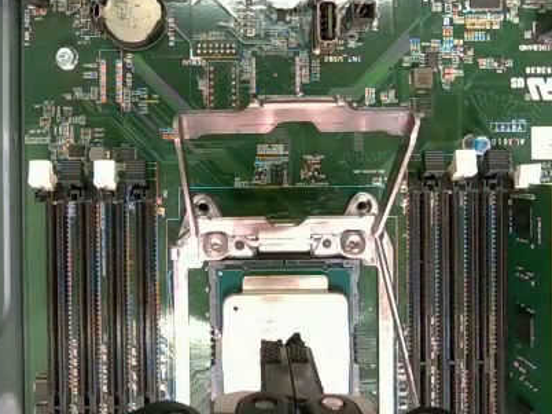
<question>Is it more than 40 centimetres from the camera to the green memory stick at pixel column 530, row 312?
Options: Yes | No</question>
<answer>No</answer>
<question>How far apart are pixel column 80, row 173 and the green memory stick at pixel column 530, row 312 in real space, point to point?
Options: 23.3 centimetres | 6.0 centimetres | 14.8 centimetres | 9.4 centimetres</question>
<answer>14.8 centimetres</answer>
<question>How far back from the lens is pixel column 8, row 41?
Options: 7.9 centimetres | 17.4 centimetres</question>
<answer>17.4 centimetres</answer>
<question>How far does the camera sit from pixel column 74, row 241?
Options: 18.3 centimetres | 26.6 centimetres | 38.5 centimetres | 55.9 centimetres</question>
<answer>18.3 centimetres</answer>
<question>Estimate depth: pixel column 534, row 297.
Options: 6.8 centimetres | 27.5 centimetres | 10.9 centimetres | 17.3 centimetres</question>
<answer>17.3 centimetres</answer>
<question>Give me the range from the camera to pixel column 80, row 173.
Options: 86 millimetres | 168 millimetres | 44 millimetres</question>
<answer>168 millimetres</answer>
